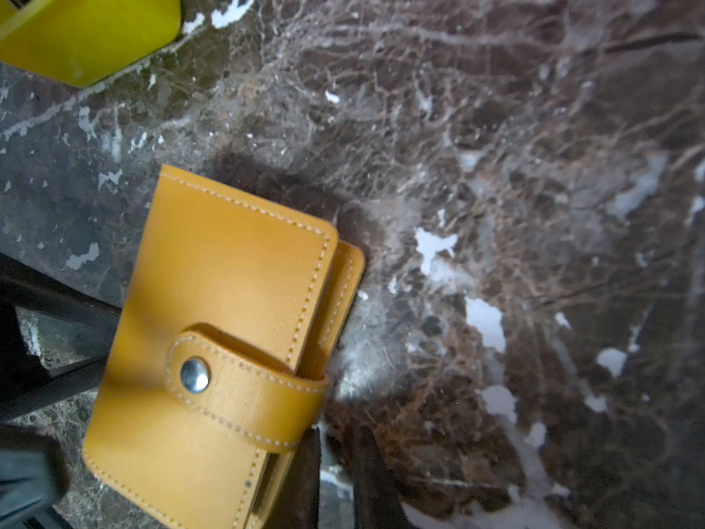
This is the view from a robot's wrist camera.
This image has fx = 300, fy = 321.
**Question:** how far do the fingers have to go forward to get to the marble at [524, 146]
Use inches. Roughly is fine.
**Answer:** 1 inch.

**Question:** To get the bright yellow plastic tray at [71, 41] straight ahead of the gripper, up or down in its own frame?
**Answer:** To aim directly at the bright yellow plastic tray at [71, 41], the end effector must shift, in its own frame, up.

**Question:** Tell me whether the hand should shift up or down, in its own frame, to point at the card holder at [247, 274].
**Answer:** To aim directly at the card holder at [247, 274], the end effector must shift, in its own frame, up.

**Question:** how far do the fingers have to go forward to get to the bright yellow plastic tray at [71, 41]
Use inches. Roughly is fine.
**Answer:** 3 inches.

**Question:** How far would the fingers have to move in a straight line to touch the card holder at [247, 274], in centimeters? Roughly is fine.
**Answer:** The fingertips are 6 centimeters from the card holder at [247, 274].

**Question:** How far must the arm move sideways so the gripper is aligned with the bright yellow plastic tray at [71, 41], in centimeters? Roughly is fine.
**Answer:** 10 centimeters to the left, roughly.

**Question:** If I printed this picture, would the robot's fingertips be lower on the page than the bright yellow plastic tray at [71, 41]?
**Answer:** Yes.

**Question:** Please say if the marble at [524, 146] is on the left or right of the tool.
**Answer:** Right, no doubt.

